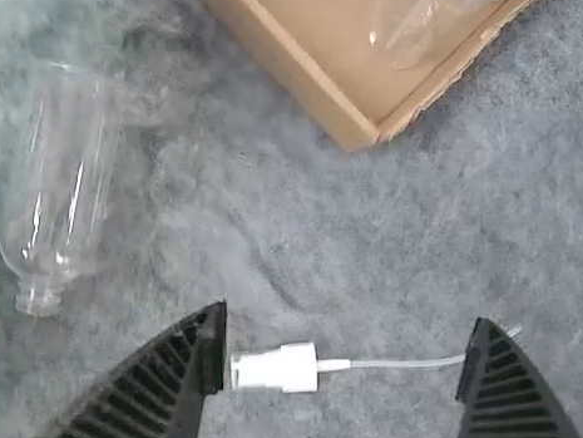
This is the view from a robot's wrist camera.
[request] Which is nearest the camera out of point x=561, y=359 and point x=523, y=421? Return JSON.
[reply] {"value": "point x=523, y=421"}
[request] I want to know how far point x=510, y=131 is from the camera. Answer in centimeters. Return JSON.
[reply] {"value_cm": 29.6}
[request] What's the camera depth reading for point x=507, y=67, in centimeters? Return JSON.
[reply] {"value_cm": 29.7}
[request] Report the depth value at point x=21, y=239. Answer in centimeters. Return JSON.
[reply] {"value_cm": 27.6}
